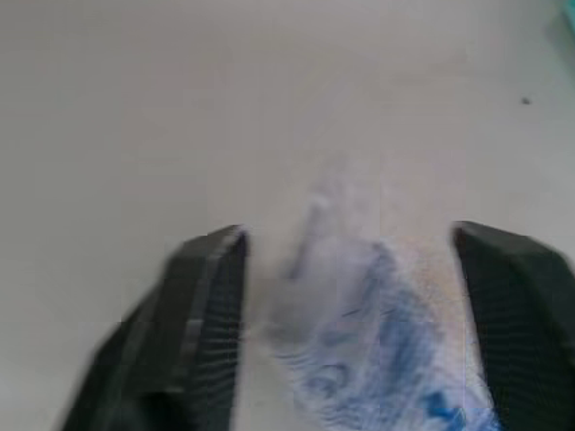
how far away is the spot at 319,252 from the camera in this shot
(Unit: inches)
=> 4.2 in or so.
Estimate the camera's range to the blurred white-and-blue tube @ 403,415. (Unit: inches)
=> Roughly 4.2 in from the viewpoint.
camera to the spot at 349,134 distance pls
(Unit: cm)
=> That's 11.3 cm.
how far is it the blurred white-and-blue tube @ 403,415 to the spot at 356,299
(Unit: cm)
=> My estimate is 2.5 cm.
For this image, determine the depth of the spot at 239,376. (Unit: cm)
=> I'd estimate 10.0 cm.
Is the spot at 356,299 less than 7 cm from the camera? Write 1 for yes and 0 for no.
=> 0
